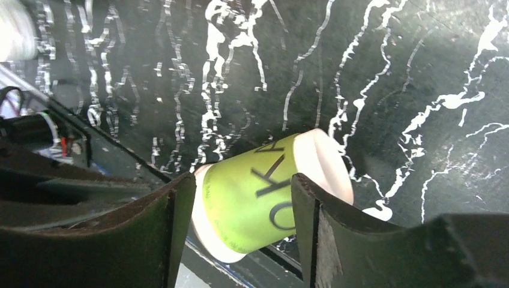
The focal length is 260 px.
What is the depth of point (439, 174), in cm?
18.1
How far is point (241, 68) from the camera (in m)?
0.23
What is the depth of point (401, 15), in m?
0.16
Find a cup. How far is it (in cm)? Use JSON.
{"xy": [242, 212], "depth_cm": 18.2}
